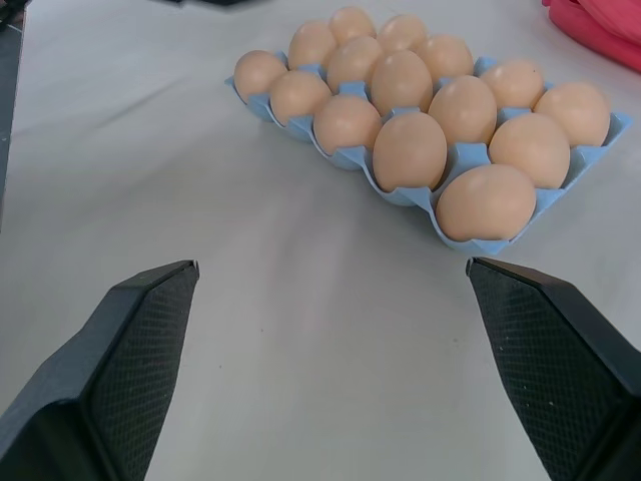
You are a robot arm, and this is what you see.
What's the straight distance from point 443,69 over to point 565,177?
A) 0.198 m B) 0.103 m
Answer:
B
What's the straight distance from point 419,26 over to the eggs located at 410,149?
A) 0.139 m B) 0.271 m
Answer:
A
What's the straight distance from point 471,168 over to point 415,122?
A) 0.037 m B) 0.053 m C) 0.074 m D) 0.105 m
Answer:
A
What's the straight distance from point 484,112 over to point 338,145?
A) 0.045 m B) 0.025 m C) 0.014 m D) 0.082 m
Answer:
D
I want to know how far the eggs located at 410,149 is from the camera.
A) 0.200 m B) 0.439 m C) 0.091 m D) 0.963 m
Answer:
A
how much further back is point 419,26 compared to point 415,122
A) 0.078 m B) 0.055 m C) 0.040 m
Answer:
A
